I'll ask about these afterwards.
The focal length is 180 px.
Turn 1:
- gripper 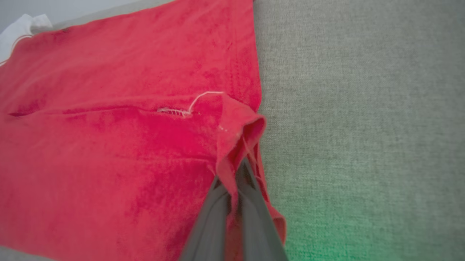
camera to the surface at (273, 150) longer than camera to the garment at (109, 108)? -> no
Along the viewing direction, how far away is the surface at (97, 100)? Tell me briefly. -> That's 14.1 cm.
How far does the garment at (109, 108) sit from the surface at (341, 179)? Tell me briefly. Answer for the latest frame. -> roughly 16.0 cm
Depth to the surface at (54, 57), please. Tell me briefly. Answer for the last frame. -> Its depth is about 18.7 cm.
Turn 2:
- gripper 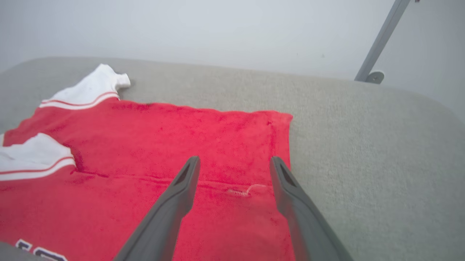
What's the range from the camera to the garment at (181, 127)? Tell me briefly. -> The garment at (181, 127) sits about 25.9 cm away.
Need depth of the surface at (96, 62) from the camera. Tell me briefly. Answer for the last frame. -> That's 42.7 cm.
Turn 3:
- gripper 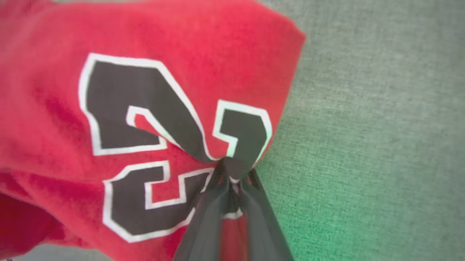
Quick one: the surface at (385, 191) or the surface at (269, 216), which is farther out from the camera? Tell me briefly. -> The surface at (385, 191).
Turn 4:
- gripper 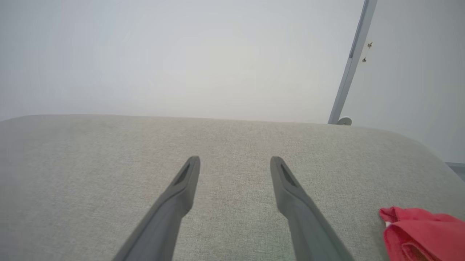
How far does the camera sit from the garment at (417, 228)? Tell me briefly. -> It's about 14.9 cm away.
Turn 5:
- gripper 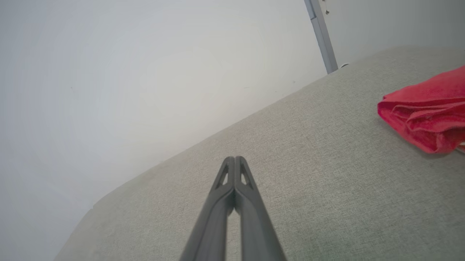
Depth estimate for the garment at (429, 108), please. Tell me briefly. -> Roughly 15.8 cm from the viewpoint.
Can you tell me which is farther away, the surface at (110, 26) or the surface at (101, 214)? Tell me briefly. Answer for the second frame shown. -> Probably the surface at (110, 26).
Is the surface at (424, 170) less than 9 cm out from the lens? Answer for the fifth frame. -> no
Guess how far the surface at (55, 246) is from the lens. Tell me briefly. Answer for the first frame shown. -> About 10.5 cm.
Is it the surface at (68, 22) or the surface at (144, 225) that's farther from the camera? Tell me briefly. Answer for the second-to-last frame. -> The farther one is the surface at (68, 22).
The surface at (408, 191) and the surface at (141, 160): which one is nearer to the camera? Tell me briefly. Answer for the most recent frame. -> I'd say the surface at (408, 191).
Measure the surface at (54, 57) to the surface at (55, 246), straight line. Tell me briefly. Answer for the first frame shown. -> About 19.1 cm, straight-line.
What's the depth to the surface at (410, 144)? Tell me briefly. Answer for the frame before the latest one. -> 32.2 cm, roughly.
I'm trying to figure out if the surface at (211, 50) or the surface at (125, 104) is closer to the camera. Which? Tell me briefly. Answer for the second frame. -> The closer one is the surface at (125, 104).
